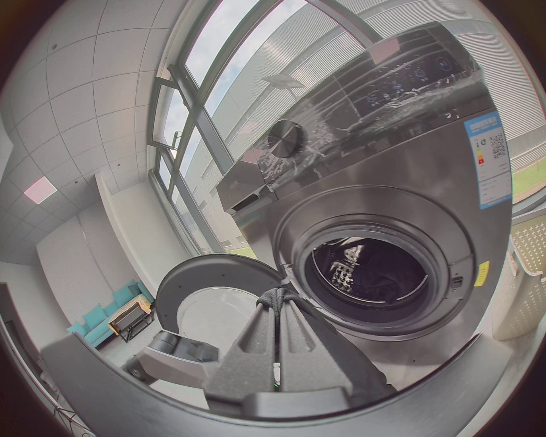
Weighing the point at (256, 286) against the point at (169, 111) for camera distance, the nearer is the point at (256, 286).
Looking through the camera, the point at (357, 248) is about 55.5 centimetres away.
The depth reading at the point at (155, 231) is 291.1 centimetres.
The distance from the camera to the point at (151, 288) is 210.8 centimetres.
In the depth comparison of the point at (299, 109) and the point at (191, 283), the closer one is the point at (299, 109).
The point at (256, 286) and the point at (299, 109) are 39.1 centimetres apart.
